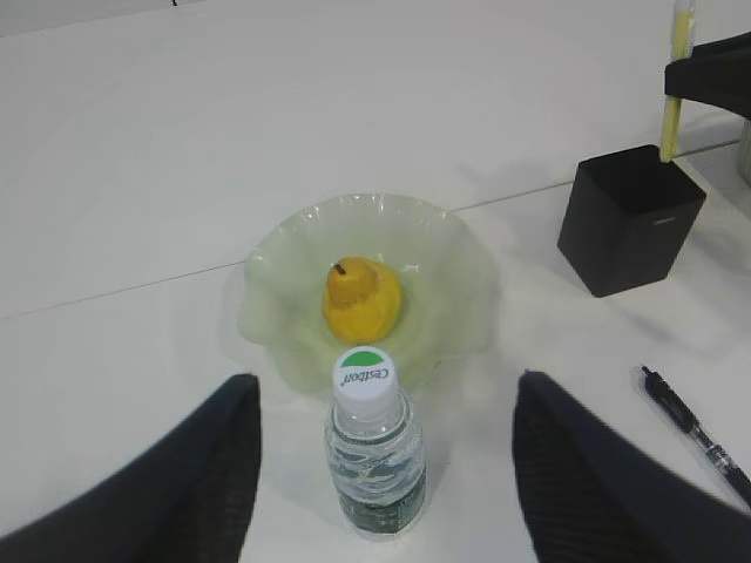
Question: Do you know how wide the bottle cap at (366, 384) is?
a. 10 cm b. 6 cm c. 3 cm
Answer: c

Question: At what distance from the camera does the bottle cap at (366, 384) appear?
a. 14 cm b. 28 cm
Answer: b

